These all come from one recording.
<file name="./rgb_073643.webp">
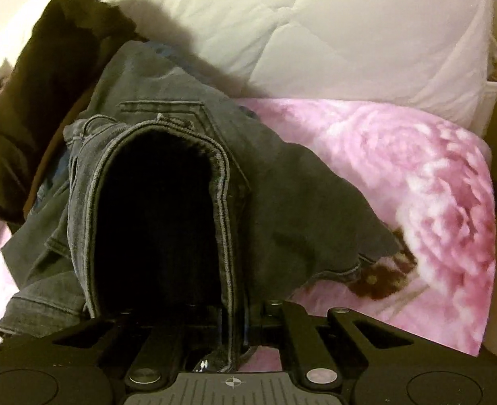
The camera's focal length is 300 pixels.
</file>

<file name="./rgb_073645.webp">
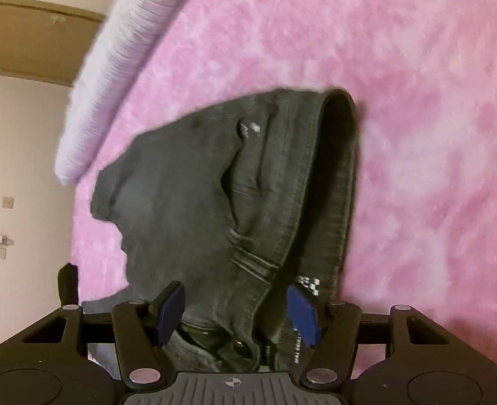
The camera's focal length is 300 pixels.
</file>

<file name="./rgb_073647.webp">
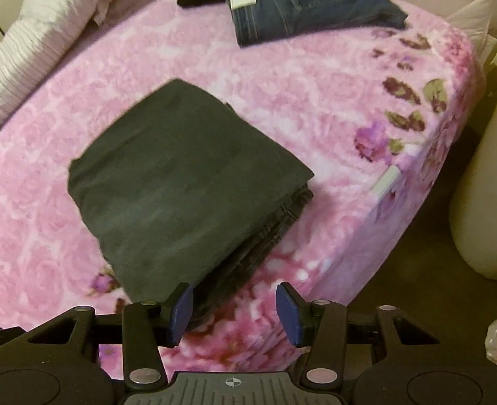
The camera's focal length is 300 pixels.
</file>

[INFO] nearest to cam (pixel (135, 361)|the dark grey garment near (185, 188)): Pixel (135, 361).
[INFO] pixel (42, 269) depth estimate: 363 millimeters.
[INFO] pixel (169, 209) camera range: 313 millimeters.
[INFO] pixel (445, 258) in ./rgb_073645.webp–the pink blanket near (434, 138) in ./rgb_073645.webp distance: 71 millimeters.
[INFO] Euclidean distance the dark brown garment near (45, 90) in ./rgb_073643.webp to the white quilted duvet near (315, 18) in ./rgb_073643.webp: 319 millimeters.
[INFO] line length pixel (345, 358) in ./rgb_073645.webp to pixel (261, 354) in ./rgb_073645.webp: 145 millimeters.
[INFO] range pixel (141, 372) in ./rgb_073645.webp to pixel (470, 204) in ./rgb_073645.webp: 173 millimeters.
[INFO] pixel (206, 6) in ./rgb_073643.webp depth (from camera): 283 millimeters.
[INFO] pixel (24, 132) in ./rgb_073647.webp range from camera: 533 millimeters.
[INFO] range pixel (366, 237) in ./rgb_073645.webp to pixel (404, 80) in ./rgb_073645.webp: 109 millimeters.
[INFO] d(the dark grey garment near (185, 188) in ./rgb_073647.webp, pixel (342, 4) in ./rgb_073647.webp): 463 millimeters.
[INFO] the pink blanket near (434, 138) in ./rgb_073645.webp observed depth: 154 millimeters.
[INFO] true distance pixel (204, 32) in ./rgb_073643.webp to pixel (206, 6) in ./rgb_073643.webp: 31 millimeters.
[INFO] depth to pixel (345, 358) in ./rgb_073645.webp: 62 millimeters.
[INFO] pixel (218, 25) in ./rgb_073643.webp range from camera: 297 millimeters.
